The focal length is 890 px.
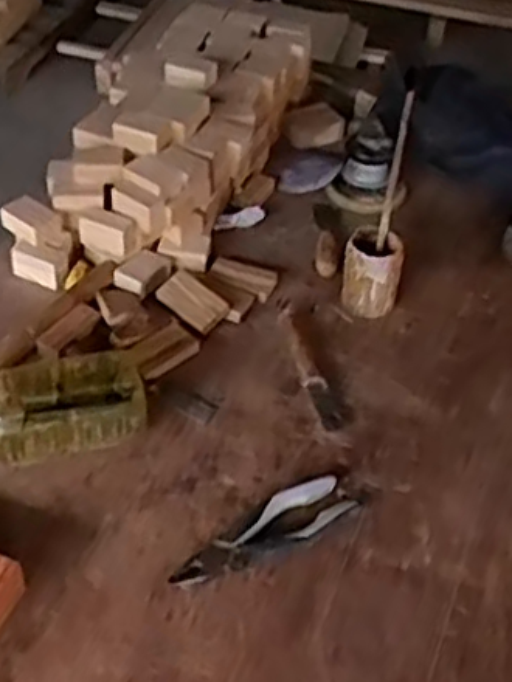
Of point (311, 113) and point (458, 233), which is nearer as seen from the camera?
point (458, 233)

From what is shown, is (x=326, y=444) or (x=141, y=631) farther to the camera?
(x=326, y=444)

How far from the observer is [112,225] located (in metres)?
1.12

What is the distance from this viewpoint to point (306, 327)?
3.561ft

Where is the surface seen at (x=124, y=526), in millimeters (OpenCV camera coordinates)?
(-126, 178, 856)

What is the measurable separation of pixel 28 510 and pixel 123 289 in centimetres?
33.6

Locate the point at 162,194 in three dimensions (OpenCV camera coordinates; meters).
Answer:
(-0.116, -0.181, 1.107)

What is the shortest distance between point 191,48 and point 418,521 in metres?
0.80

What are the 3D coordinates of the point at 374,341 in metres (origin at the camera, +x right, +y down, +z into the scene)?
(0.141, 0.001, 1.059)

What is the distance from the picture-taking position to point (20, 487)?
2.918 feet

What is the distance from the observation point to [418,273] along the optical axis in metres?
1.18

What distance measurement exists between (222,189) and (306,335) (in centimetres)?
23.5

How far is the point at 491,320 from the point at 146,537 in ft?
1.67

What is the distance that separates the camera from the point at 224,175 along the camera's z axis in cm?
117.4

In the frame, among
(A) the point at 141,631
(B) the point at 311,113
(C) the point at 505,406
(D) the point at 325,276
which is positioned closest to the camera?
(A) the point at 141,631

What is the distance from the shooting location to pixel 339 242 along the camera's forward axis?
3.931 ft

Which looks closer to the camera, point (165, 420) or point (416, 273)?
point (165, 420)

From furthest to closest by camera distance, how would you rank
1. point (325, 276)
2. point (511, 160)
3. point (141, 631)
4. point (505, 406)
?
1. point (511, 160)
2. point (325, 276)
3. point (505, 406)
4. point (141, 631)

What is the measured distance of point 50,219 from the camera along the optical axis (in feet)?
3.66

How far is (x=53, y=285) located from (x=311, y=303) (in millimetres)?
320

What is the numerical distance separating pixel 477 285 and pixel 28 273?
0.57 m

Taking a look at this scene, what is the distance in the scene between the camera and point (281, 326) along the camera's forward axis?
1.04m

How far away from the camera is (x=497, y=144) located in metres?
1.27
